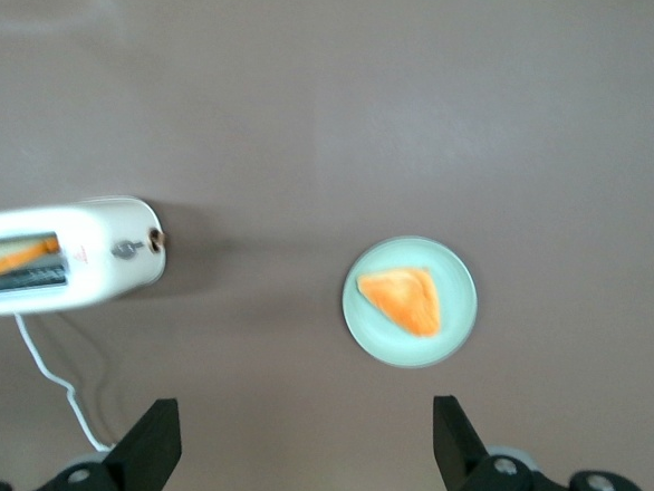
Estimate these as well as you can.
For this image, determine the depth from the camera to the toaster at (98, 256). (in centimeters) Approximately 52.9 centimeters.
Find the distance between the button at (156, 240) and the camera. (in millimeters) Approximately 646 millimeters.
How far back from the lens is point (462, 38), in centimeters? Approximately 60.8 centimeters.
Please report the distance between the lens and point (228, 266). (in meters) Approximately 0.685 meters.
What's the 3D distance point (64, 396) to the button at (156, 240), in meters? Approximately 0.344 meters.
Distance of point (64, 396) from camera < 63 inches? Yes.
